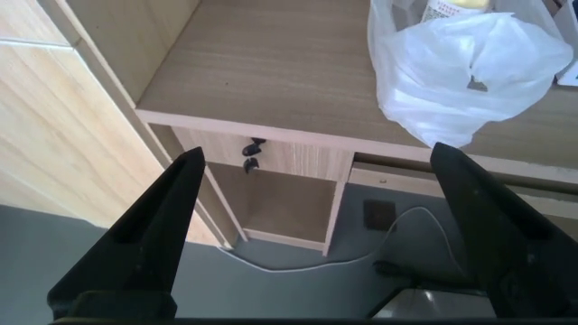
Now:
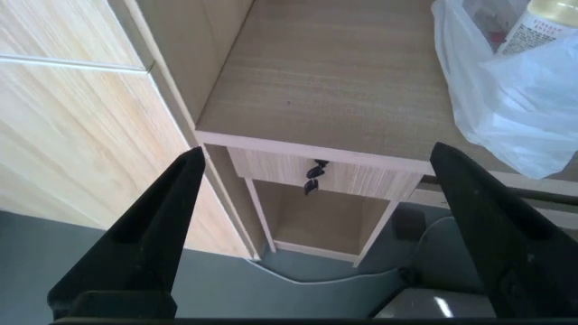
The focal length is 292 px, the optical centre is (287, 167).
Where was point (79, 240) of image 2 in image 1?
[56, 230]
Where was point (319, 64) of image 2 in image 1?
[260, 49]
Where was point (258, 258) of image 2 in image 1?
[230, 247]
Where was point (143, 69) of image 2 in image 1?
[68, 44]
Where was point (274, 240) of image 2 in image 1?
[243, 228]
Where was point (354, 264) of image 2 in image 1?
[323, 253]
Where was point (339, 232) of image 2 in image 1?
[307, 221]
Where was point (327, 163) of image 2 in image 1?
[264, 142]
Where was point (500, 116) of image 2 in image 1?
[400, 91]
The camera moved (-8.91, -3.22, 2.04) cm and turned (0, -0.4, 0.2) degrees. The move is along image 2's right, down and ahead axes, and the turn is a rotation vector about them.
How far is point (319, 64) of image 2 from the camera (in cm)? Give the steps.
Match in image 1: (260, 49)
Lens distortion: small
With the camera's turn undone = (260, 49) rotated by (0, 0.4, -0.2) degrees = (262, 49)
Shift in x = 262 - 319 = -57 px
Pixels from centre = 262 - 287 = -25 px
Depth = (focal length × move right - pixels from centre × move ahead) / shift = (292 × (-8.91) - (-25) × 2.04) / (-57) = (-2601.72 - (-51)) / (-57) = -2550.72 / (-57) = 44.7 cm
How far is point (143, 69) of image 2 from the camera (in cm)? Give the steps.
Match in image 1: (68, 44)
Lens distortion: small
With the camera's turn undone = (68, 44) rotated by (0, 0.4, -0.2) degrees = (71, 45)
Shift in x = 71 - 143 = -72 px
Pixels from centre = 71 - 287 = -216 px
Depth = (focal length × move right - pixels from centre × move ahead) / shift = (292 × (-8.91) - (-216) × 2.04) / (-72) = (-2601.72 - (-440.64)) / (-72) = -2161.08 / (-72) = 30.0 cm
